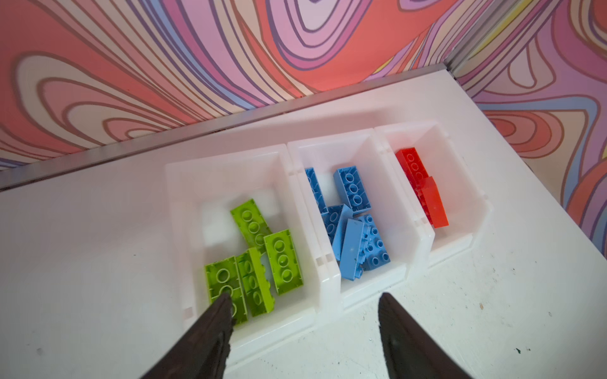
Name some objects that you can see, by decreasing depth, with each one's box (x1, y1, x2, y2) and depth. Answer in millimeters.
- red toy brick: [395, 147, 429, 188], 347 mm
- red toy brick: [416, 177, 449, 228], 308 mm
- white plastic bin: [375, 121, 493, 266], 299 mm
- blue toy brick: [334, 166, 371, 215], 297 mm
- blue toy brick: [305, 168, 328, 216], 293 mm
- blue toy brick: [355, 214, 390, 271], 273 mm
- blue toy brick: [323, 204, 353, 261], 273 mm
- green toy brick: [230, 199, 272, 255], 259 mm
- green toy brick: [264, 229, 304, 295], 252 mm
- white plastic bin: [166, 145, 329, 365], 251 mm
- white plastic bin: [287, 129, 434, 310], 249 mm
- blue toy brick: [340, 219, 365, 281], 244 mm
- green toy brick: [205, 257, 248, 325], 226 mm
- green toy brick: [236, 247, 275, 317], 223 mm

